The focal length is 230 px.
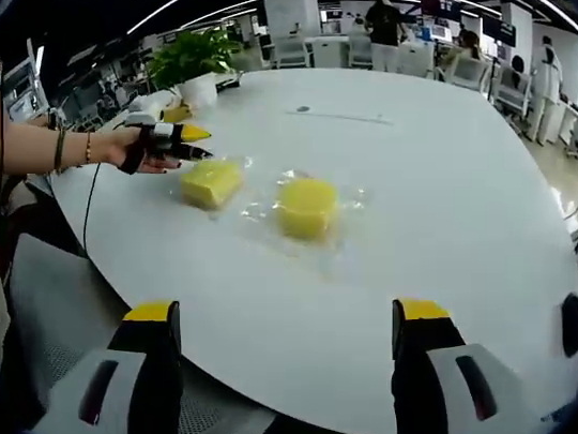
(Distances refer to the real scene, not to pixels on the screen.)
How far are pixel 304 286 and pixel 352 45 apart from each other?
327.4 cm

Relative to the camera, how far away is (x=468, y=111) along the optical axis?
0.496 metres

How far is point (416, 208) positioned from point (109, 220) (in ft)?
1.924

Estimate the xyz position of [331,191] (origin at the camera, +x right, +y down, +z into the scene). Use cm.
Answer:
(5.4, -3.2, 28.2)

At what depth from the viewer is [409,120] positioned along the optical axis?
47.2cm

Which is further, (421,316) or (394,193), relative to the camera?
(394,193)

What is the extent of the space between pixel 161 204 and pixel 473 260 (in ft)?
1.709

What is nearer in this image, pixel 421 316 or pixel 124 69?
pixel 421 316

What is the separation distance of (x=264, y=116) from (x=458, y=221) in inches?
20.95

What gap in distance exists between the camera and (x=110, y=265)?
297mm

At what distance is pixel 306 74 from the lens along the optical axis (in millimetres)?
887

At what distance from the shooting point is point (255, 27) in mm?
4043

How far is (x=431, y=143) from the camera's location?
0.396 m

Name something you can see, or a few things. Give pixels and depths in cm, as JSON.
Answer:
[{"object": "counter", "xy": [444, 197], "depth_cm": 29.4}, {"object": "potted plant", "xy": [196, 61], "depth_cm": 60.4}, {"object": "square block", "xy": [209, 181], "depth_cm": 33.4}, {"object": "rounder yellow block", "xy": [306, 206], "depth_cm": 27.3}]

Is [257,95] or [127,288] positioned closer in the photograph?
[127,288]

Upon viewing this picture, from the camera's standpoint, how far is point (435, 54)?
213.1 cm

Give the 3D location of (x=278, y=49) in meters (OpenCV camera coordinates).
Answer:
(-0.147, -2.564, 2.786)

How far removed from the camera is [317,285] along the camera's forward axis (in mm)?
243
